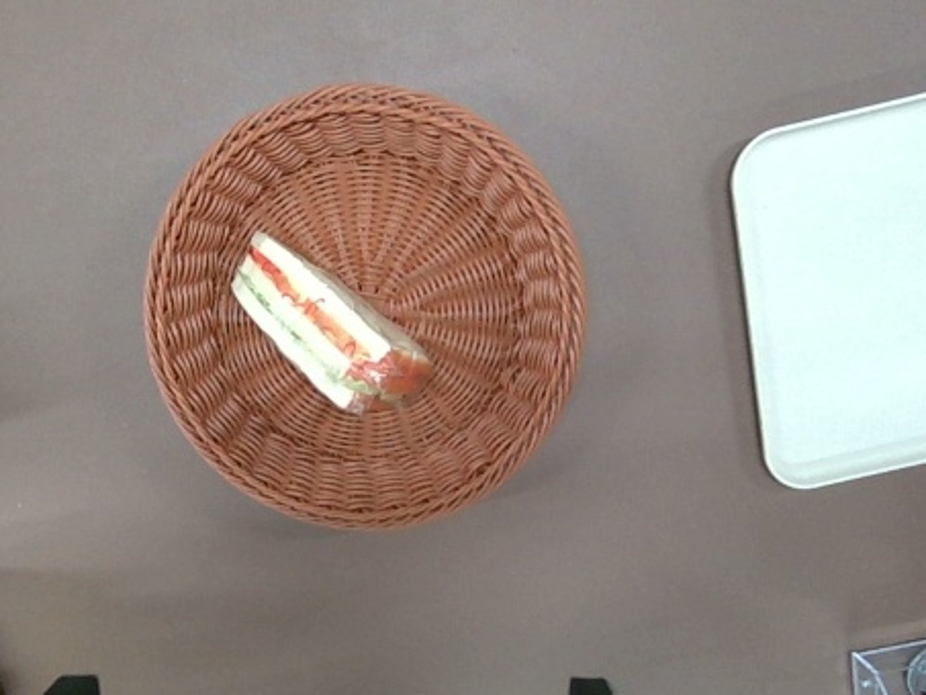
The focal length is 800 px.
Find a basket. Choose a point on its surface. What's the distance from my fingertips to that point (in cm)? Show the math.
Where the fingertips would meet: pixel (341, 689), depth ≈ 16.3 cm
Basket: pixel (387, 184), depth ≈ 54.1 cm
Forward = object depth − fingertip depth = 54.1 − 16.3 = 37.8 cm
Right of the fingertips ≈ 0.3 cm
Down from the fingertips ≈ -22.4 cm
Straight-line distance = √(forward² + right² + down²) = √(37.8² + 0.3² + (-22.4)²) = 43.9 cm
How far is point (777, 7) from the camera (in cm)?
52.5
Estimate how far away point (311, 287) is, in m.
0.495
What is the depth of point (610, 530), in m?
0.621
